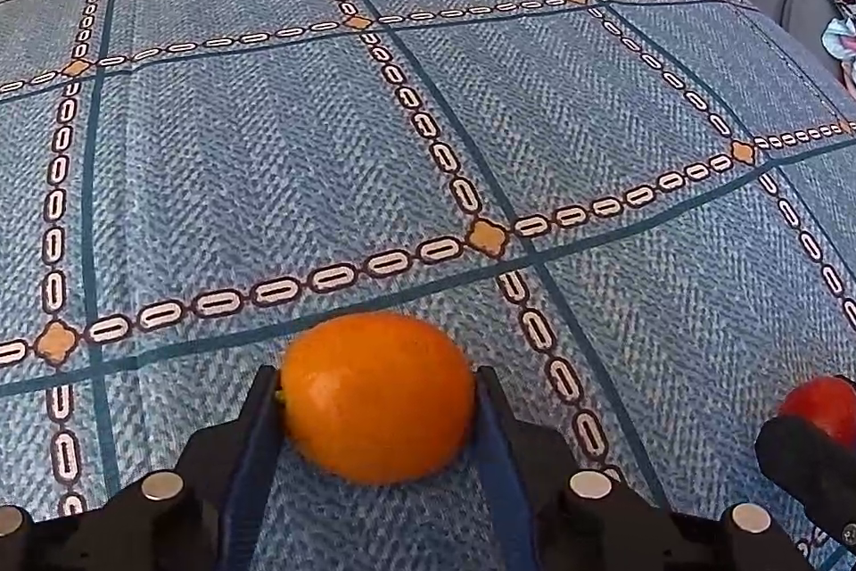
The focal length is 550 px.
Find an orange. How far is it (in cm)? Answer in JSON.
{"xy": [375, 387], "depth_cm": 10.1}
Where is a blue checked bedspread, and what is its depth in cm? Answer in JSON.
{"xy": [13, 238], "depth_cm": 14.5}
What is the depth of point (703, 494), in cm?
11.4
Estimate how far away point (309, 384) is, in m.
0.103
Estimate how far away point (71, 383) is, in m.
0.122
